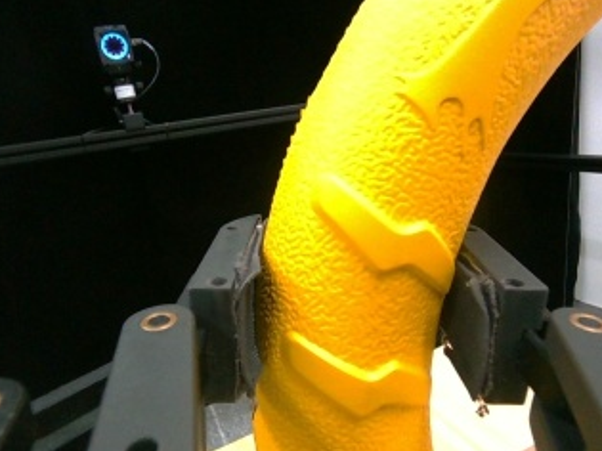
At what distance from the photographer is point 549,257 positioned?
1.24m

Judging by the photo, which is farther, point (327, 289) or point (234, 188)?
point (234, 188)

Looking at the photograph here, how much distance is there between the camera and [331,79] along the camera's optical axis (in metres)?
0.08

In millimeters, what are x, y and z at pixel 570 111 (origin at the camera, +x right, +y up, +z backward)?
(723, 305, -1085)

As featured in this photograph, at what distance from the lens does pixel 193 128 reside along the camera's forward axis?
105.1 cm

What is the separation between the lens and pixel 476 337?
0.247 ft

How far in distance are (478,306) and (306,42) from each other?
124.3cm

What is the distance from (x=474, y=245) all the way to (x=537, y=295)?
0.68 inches

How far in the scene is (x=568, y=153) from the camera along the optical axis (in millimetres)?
1085

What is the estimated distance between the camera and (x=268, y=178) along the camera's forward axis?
4.011 ft

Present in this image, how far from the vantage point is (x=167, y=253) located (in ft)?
3.78

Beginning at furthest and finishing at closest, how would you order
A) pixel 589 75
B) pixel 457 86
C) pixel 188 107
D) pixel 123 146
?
1. pixel 589 75
2. pixel 188 107
3. pixel 123 146
4. pixel 457 86

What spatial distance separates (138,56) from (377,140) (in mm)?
1103

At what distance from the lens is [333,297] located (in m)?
0.08

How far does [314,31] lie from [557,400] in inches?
50.25

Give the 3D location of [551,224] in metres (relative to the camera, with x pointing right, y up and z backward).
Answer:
(0.743, 0.003, -1.205)

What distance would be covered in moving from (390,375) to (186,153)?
110.3 cm

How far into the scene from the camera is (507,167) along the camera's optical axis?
126.8 centimetres

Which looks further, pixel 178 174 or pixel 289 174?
pixel 178 174

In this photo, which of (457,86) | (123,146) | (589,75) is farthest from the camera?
(589,75)

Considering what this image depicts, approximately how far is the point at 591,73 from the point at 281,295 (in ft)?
5.36

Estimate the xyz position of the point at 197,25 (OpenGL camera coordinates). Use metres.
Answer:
(-0.264, 0.513, -1.069)
